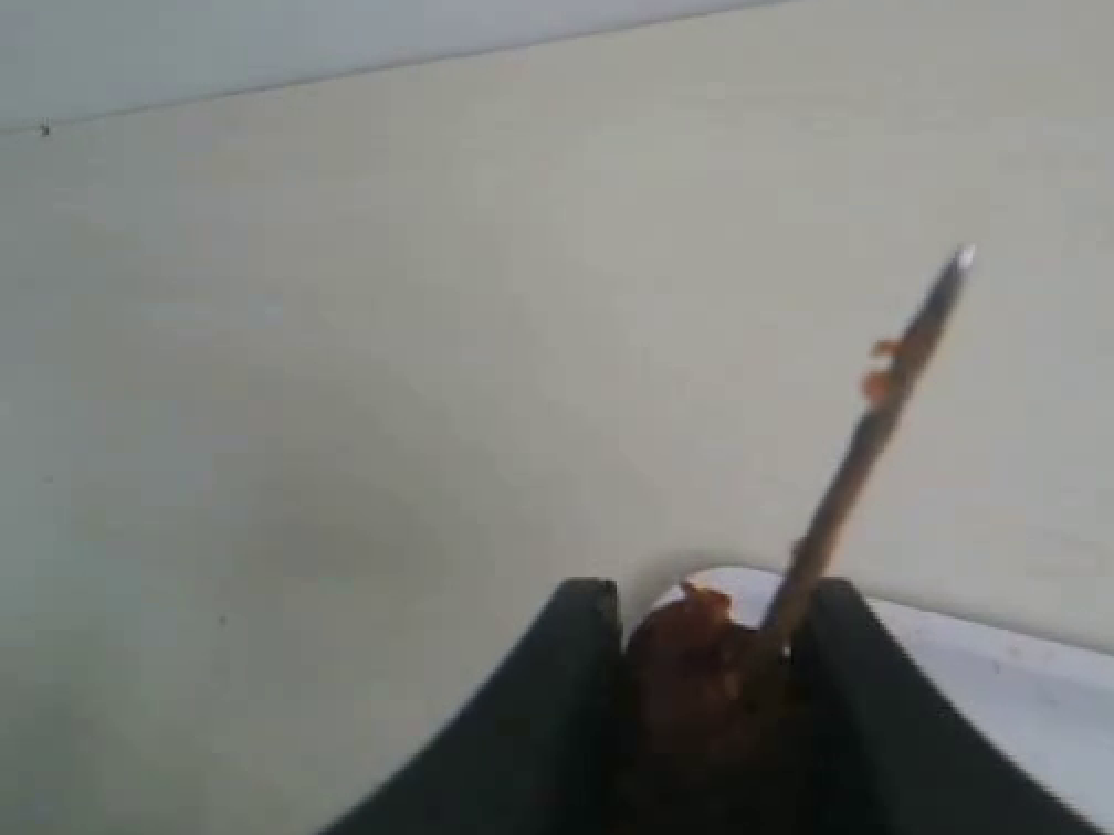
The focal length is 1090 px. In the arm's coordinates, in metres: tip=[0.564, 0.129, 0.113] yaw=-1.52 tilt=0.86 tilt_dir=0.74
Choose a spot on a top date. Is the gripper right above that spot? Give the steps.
Top date: at (695, 741)
Where the gripper would land: (718, 663)
Error right in the image ≈ 0.009 m, ignoring height (the point only appears left of the landing spot because of the viewpoint)
Error up in the image ≈ -0.006 m
Image right, in the arm's axes = (cos(yaw), sin(yaw)) = (cos(-1.52), sin(-1.52)) = (0.051, -0.999)
Image up, in the arm's axes = (-sin(yaw), cos(yaw)) = (0.999, 0.051)
Move = error right × image right + error up × image up = 0.009 × (0.051, -0.999) + (-0.006) × (0.999, 0.051) = (-0.006, -0.009) m
Goal = tip + move = (0.564, 0.129) + (-0.006, -0.009) = (0.558, 0.120) m
Distance to move = √((-0.006)² + (-0.009)²) = 0.011 m
Lined up (within 0.02 m)? 0.011 < 0.02, so yes
